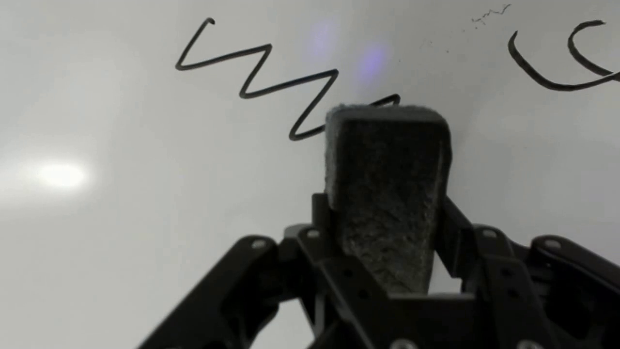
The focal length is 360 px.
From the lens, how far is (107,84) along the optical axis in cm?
21.8

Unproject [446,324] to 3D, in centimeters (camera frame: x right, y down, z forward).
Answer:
(3.2, 3.6, 8.6)

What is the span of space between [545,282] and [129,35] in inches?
9.63

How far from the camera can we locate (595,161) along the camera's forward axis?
214mm

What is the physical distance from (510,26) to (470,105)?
0.052 m

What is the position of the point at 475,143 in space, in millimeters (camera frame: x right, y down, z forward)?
(99, -20, 215)

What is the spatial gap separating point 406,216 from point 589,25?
177 millimetres

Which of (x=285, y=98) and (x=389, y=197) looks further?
(x=285, y=98)

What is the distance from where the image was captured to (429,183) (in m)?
0.145

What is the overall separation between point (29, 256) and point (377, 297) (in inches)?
9.10

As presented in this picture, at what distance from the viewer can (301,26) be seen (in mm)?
215

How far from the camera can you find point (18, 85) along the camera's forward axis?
0.718 ft

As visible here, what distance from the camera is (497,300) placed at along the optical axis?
0.085 m

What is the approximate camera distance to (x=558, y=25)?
8.35 inches

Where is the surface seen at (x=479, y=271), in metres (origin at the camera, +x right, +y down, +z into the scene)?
(0.047, 0.027, 0.100)

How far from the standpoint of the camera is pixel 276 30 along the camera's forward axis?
0.705 ft

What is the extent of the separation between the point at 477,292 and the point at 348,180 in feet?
0.206

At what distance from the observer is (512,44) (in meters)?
0.213

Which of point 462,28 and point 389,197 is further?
point 462,28

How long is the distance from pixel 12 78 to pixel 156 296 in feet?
0.526

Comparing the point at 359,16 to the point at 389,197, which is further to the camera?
the point at 359,16
